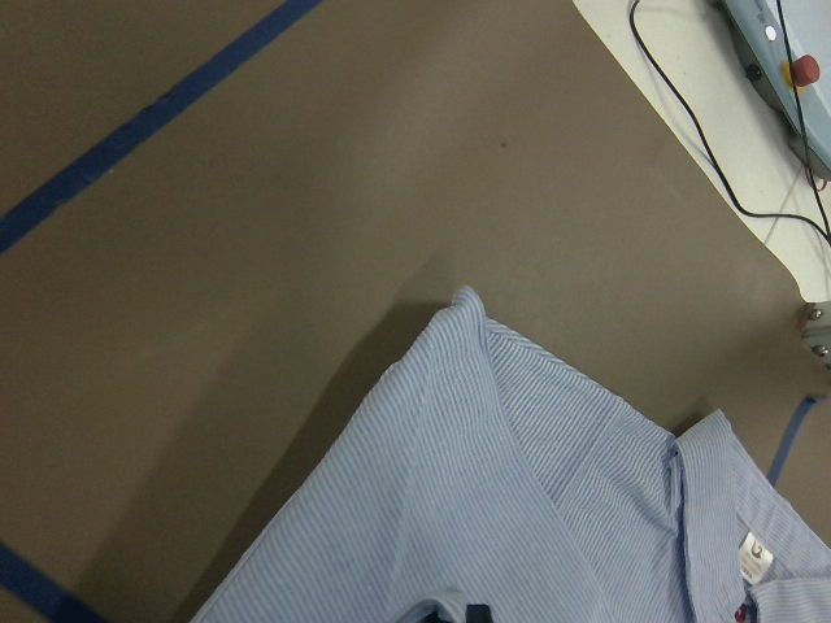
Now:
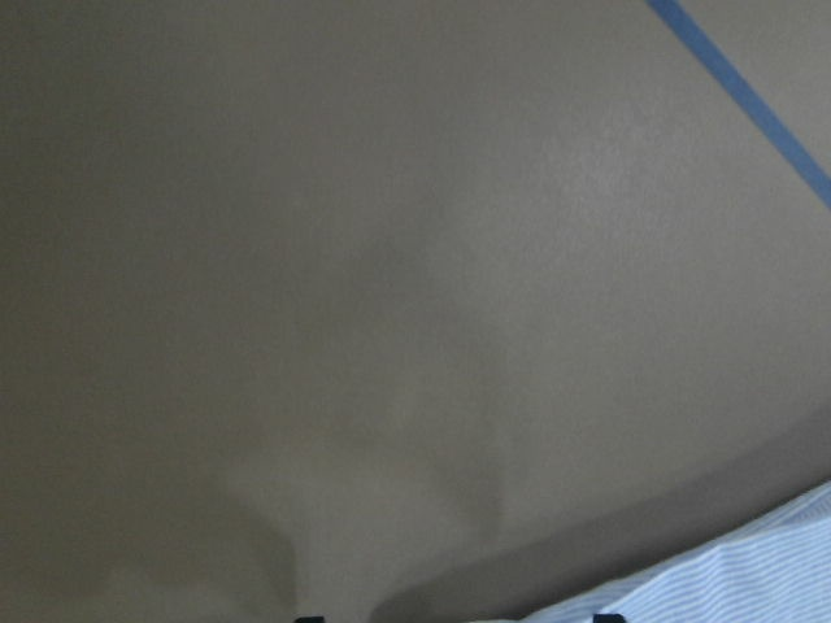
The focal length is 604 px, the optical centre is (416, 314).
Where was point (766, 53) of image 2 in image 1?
out of view
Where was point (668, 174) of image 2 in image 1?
out of view
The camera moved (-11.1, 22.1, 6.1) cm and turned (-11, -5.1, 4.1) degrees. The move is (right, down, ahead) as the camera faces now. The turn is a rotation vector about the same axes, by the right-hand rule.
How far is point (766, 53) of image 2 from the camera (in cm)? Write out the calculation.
In image 1: out of view, so can't triangulate
Depth ≈ 22.4 cm
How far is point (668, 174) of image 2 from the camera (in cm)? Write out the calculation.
In image 1: out of view, so can't triangulate
Depth ≈ 21.4 cm
